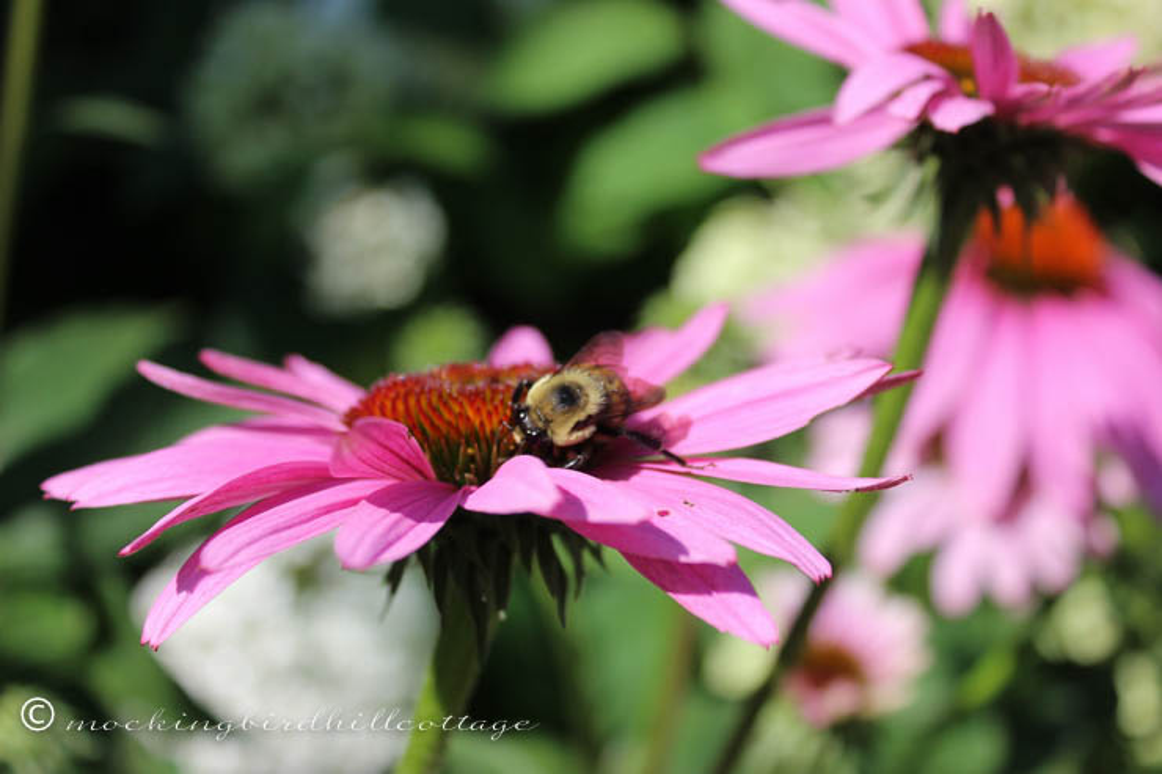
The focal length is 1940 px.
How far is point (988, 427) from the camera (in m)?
0.353
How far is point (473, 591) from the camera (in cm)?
23.3
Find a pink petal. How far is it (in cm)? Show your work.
Pixel: (192, 465)
Opposite edges: (47, 493), (333, 434)
Size in the image = sqrt((333 - 47)^2 + (493 - 434)^2) = 292 px
Real size: about 3.6 cm
Depth = focal length * real size / size in the image = 1940 * 3.6 / 292 = 23.9 cm
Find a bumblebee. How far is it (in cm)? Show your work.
Pixel: (583, 407)
Opposite edges: (514, 434), (655, 385)
Size in the image = sqrt((655 - 514)^2 + (434 - 385)^2) = 149 px
Real size: about 1.9 cm
Depth = focal length * real size / size in the image = 1940 * 1.9 / 149 = 24.7 cm
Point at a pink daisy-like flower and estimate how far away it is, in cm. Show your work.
Pixel: (482, 470)
Opposite edges: (49, 482), (897, 482)
Size in the image = 897 - 49 = 848 px
Real size: about 10.1 cm
Depth = focal length * real size / size in the image = 1940 * 10.1 / 848 = 23.1 cm
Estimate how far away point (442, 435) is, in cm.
24.8
